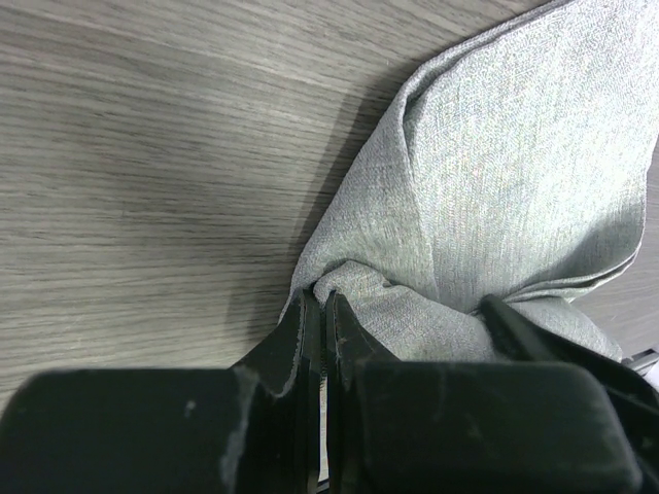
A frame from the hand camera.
Question: i need the depth for the surface at (x=49, y=200)
Report lengths in mm. Tell me briefly.
Answer: 95 millimetres from the camera.

Question: the surface at (x=1, y=266) or the surface at (x=579, y=467) nearer to camera
Tell me briefly.
Answer: The surface at (x=579, y=467), it seems.

Question: the surface at (x=87, y=212) further than 190 millimetres from cam
True or false?
Answer: False.

Question: How far is it from the surface at (x=579, y=467) over to the surface at (x=87, y=212) (mm)? Tell me briefly.
Answer: Roughly 109 millimetres in a straight line.

